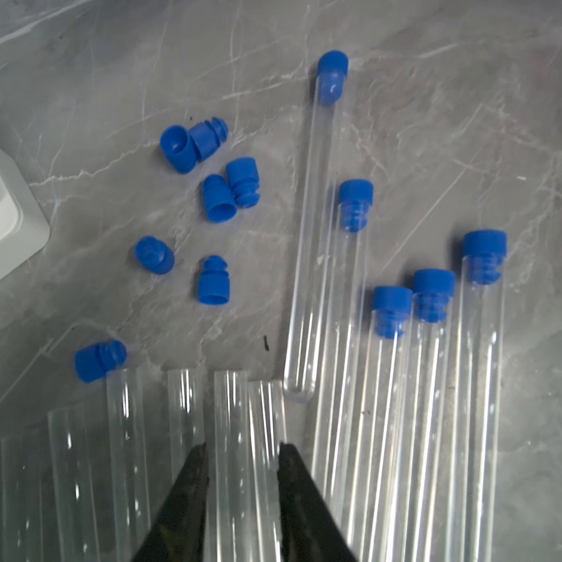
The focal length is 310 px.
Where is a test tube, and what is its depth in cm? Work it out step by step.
Position in the image: (311, 266)
Edges: (298, 400), (334, 50)
Size in the image = √((334 − 298)² + (400 − 50)²) = 352 px
True size ≈ 16.3 cm
Depth = focal length × true size / size in the image = 310 × 16.3 / 352 = 14.4 cm
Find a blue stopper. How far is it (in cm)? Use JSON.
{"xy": [101, 358], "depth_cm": 14.6}
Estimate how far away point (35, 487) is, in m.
0.15
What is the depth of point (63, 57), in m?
0.20
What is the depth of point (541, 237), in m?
0.14
